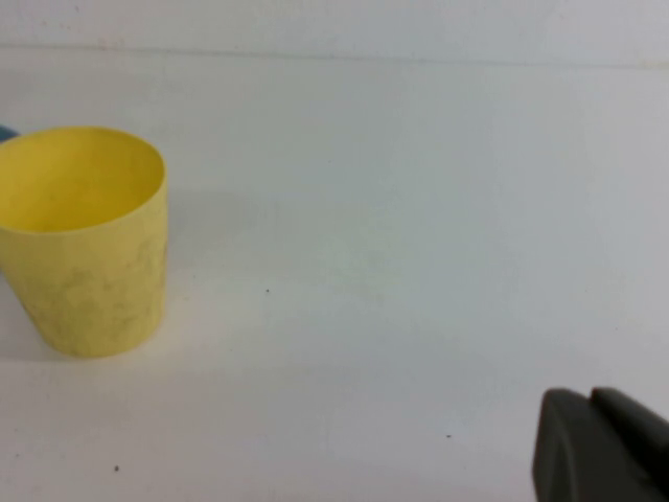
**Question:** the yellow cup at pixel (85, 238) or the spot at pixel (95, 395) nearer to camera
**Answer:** the yellow cup at pixel (85, 238)

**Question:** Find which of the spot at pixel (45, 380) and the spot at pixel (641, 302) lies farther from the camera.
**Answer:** the spot at pixel (641, 302)

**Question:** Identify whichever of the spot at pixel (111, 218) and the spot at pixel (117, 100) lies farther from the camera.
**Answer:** the spot at pixel (117, 100)

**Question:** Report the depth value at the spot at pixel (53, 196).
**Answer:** roughly 0.294 m

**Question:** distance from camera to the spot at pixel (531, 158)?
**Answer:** roughly 0.467 m

